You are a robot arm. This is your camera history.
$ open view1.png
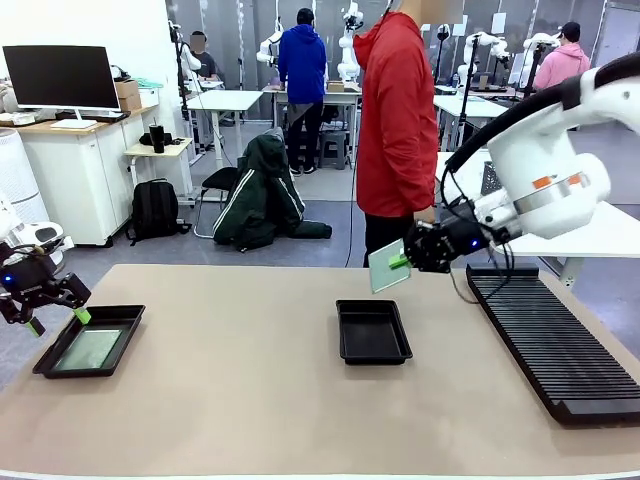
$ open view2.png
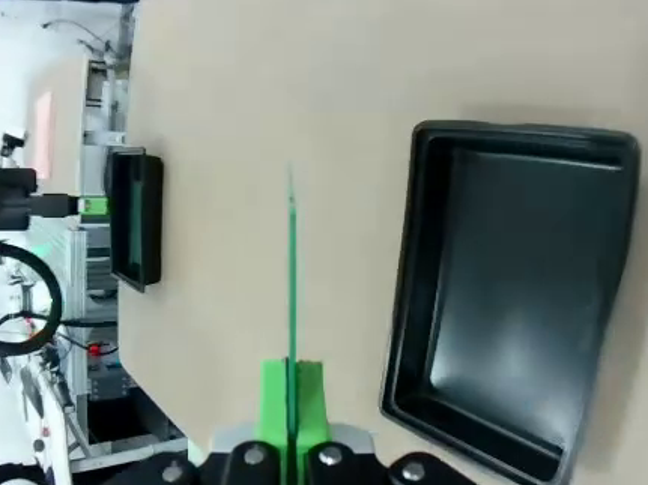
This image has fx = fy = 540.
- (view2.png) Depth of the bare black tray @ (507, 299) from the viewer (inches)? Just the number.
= 12.0
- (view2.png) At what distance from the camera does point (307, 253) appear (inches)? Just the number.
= 17.7
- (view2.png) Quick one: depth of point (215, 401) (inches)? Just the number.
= 22.8
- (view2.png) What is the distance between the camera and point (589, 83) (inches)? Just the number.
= 10.2
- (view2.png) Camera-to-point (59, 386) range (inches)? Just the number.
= 69.9
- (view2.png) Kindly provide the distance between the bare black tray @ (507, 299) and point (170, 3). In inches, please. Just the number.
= 23.0
